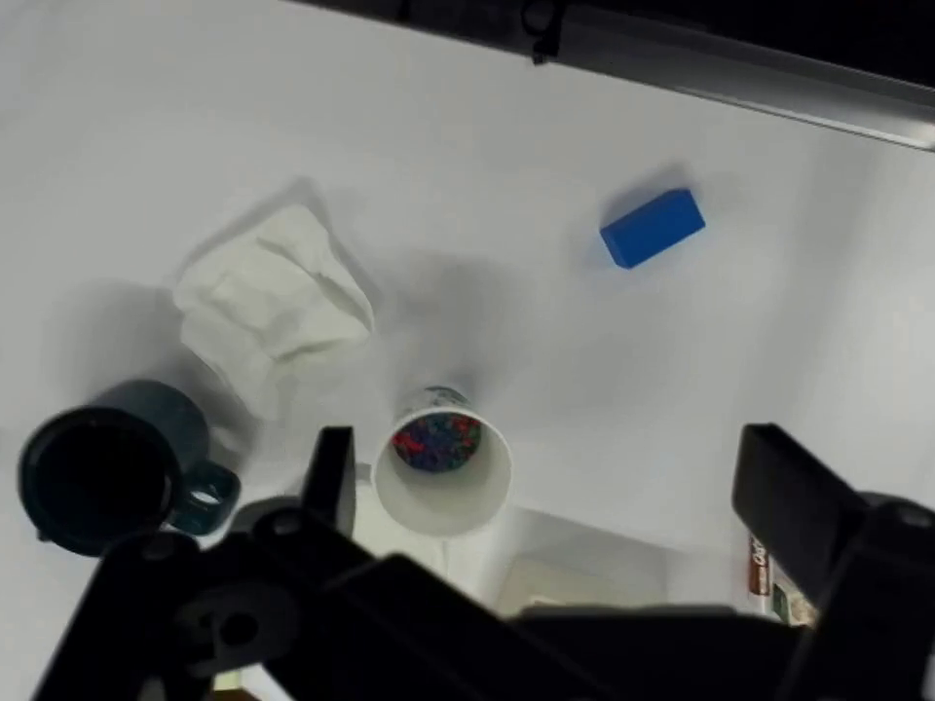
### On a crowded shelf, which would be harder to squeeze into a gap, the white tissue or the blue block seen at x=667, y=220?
the white tissue

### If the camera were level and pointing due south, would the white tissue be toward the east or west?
east

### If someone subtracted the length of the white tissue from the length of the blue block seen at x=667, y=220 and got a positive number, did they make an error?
yes

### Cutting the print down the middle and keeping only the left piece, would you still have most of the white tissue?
yes

